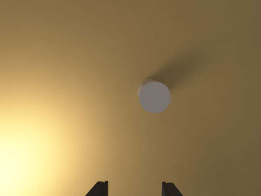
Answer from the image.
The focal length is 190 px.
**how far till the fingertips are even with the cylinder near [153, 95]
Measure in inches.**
About 3.3in.

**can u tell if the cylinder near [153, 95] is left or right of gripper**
Right.

